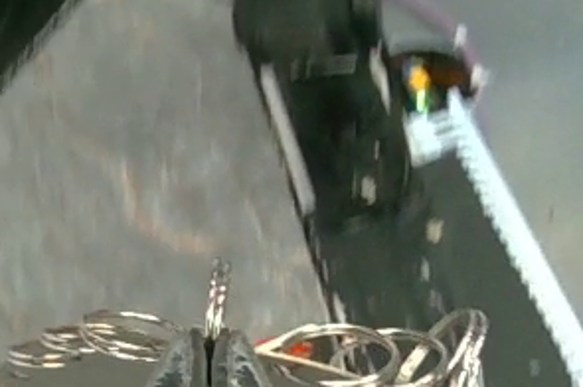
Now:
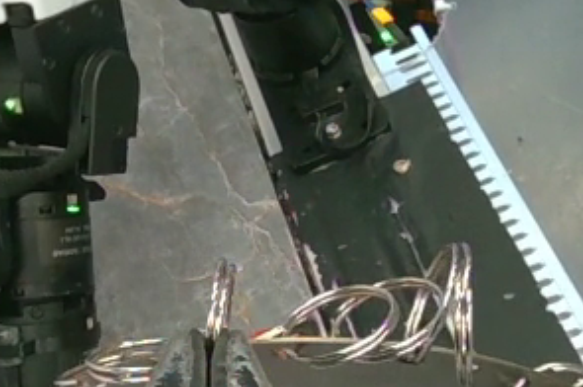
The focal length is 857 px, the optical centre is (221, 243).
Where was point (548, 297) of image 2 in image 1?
[572, 373]
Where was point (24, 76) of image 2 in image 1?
moved
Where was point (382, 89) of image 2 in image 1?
[419, 158]
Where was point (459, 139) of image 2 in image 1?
[491, 213]
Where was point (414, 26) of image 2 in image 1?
[449, 93]
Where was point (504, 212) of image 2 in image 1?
[533, 286]
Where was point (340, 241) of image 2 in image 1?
[371, 302]
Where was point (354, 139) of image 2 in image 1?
[388, 201]
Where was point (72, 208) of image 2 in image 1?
moved
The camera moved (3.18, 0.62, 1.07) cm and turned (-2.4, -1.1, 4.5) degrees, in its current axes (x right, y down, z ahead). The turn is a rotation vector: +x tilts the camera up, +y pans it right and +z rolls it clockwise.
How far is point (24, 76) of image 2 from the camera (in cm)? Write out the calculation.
In image 1: it moved, so can't triangulate
Depth ≈ 35.2 cm
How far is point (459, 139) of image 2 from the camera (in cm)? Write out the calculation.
In image 1: (491, 213)
Lens distortion: small
With the camera's turn undone = (491, 213) rotated by (2.4, 1.1, -4.5) degrees = (505, 155)
Shift in x = 505 − 459 = 46 px
Pixels from centre = 505 − 221 = 284 px
Depth = (focal length × move right − pixels from centre × move ahead) / shift = (857 × 3.18 − 284 × 1.07) / 46 = (2725.26 − 303.88) / 46 = 2421.38 / 46 = 52.6 cm
